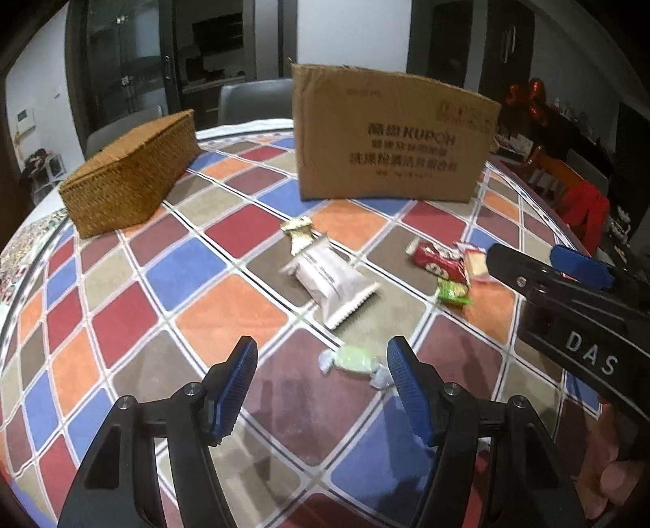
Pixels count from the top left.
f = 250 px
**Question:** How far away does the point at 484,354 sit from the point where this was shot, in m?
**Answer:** 0.153 m.

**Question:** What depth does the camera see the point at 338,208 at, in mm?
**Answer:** 267 mm.

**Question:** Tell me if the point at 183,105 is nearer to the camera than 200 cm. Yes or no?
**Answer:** Yes.

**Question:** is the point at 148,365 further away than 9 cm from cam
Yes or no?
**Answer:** Yes.

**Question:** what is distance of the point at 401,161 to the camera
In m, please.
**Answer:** 0.242 m.

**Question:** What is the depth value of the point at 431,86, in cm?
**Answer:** 17.2 cm.

